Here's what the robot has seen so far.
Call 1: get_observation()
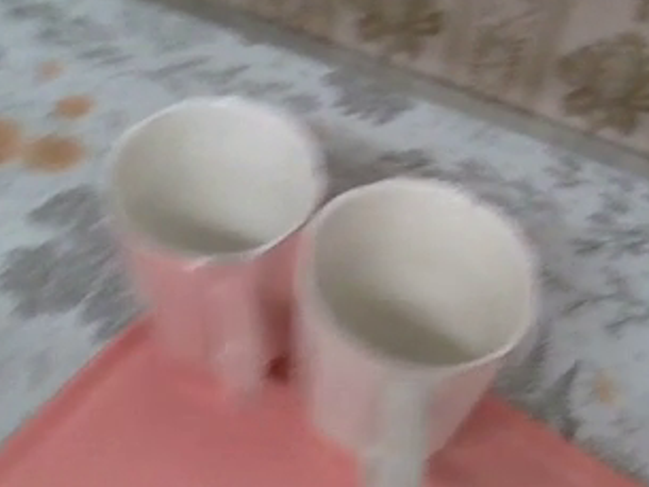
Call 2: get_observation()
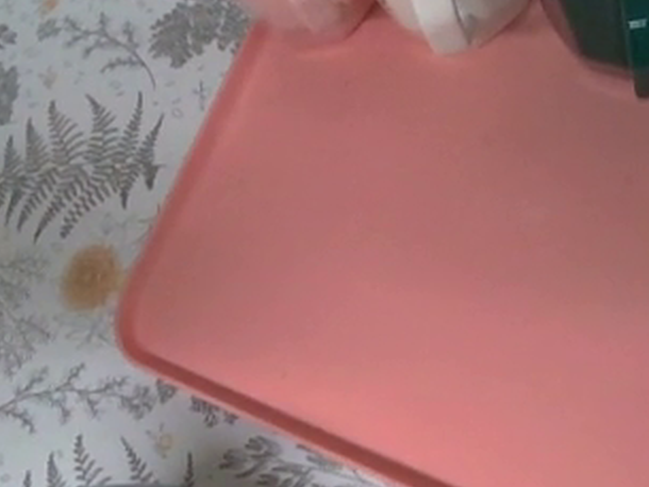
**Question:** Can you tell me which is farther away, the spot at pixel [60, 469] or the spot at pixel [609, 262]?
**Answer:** The spot at pixel [60, 469].

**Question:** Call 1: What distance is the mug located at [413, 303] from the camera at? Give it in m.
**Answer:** 0.328 m.

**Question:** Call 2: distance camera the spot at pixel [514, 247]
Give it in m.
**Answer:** 0.369 m.

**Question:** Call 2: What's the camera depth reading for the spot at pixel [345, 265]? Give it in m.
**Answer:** 0.401 m.

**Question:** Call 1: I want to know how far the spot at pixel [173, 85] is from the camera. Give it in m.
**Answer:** 0.515 m.

